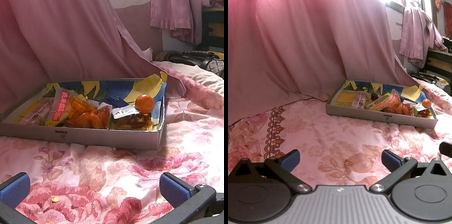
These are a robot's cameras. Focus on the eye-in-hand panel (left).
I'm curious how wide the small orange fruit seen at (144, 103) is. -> 0.034 meters
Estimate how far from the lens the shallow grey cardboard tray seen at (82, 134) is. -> 0.338 meters
